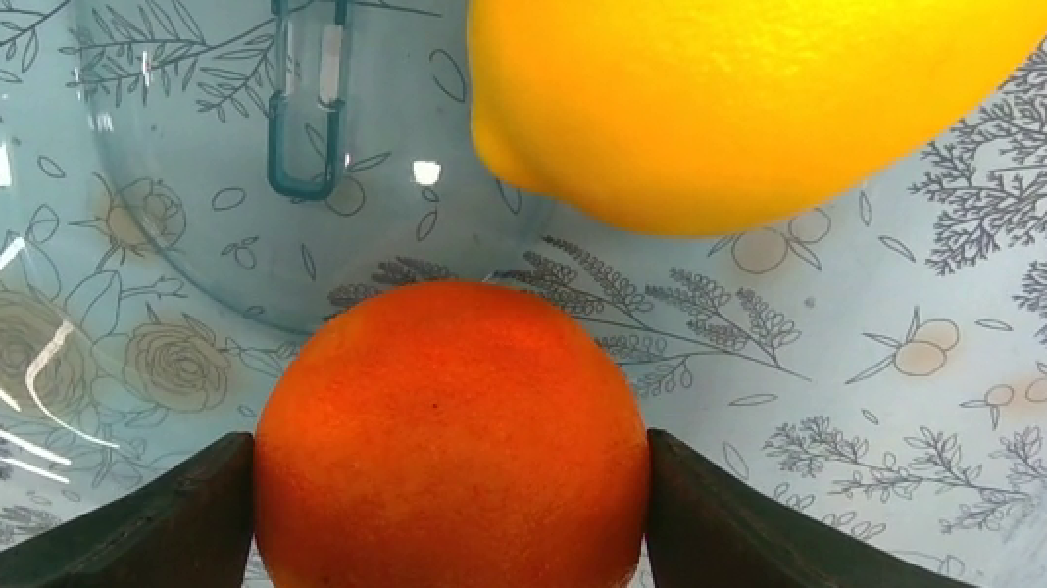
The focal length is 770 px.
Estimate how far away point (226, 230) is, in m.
0.170
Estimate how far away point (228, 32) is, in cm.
14.9
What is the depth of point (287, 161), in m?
0.161
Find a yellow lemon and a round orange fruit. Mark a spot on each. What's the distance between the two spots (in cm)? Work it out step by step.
Yellow lemon: at (706, 51), depth ≈ 8.8 cm
Round orange fruit: at (449, 473), depth ≈ 11.3 cm
Difference across the image ≈ 6.0 cm
Depth difference = 11.3 − 8.8 = 2.5 cm
Distance = √(difference across the image² + depth difference²) = √(6.0² + 2.5²) = 6.5 cm
